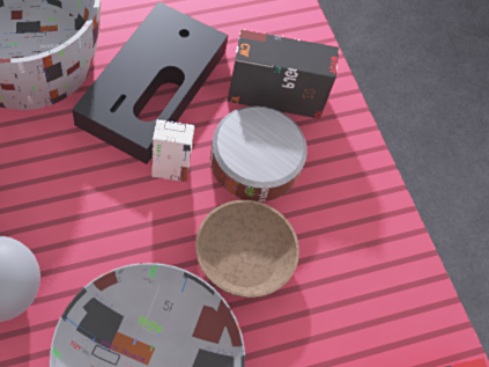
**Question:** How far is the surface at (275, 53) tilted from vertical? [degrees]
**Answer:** 90 degrees

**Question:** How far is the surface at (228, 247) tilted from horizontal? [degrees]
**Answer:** 0 degrees

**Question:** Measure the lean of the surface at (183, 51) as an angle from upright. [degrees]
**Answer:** 90 degrees

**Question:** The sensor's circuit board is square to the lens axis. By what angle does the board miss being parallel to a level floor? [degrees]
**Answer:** 29 degrees

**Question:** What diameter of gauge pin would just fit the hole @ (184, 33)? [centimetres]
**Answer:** 1.1 centimetres

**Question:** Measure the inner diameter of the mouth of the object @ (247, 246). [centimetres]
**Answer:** 8.3 centimetres

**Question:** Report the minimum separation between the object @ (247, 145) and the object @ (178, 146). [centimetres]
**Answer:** 1.9 centimetres

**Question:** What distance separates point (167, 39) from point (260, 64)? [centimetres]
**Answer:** 10.8 centimetres

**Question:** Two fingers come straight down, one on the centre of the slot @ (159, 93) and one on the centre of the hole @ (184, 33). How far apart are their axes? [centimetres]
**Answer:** 7.5 centimetres

